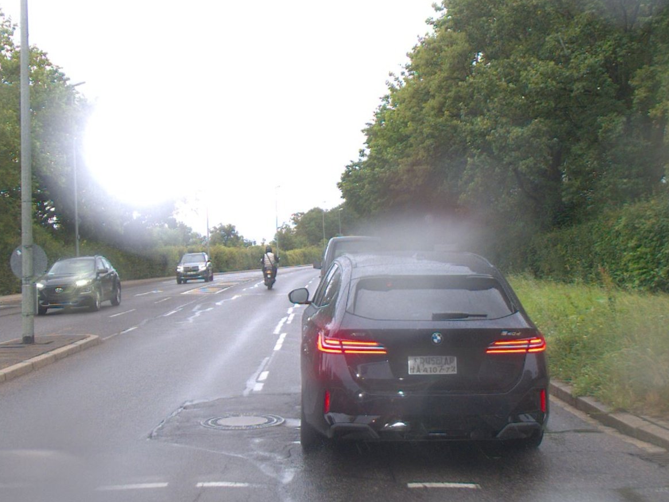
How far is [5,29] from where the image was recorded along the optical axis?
4081 cm

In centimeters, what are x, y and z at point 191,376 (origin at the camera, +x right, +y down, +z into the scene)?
(-178, 149, 1145)

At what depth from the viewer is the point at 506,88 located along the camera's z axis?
25.2 meters

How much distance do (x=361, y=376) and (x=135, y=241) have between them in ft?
231

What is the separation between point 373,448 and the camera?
608 centimetres

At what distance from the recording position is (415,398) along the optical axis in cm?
611

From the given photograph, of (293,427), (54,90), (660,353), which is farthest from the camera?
(54,90)

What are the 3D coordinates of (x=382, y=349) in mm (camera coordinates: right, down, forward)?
(315, 624, 6162)

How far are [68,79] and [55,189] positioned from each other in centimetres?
605

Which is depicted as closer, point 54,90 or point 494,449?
point 494,449

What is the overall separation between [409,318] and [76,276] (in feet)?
71.0

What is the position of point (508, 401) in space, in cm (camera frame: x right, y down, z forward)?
(113, 94, 611)

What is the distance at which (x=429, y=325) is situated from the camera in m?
6.18

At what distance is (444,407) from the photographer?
20.1 feet

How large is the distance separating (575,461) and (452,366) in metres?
1.00

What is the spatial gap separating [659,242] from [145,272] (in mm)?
49398

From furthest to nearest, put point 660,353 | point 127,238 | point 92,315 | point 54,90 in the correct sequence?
point 127,238
point 54,90
point 92,315
point 660,353

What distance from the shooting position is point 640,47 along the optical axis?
2439 cm

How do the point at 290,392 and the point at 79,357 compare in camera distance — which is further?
the point at 79,357

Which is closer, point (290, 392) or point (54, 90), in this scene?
point (290, 392)

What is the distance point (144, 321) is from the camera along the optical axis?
69.2ft

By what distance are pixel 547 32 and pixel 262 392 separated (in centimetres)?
2267

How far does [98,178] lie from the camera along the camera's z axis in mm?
55185
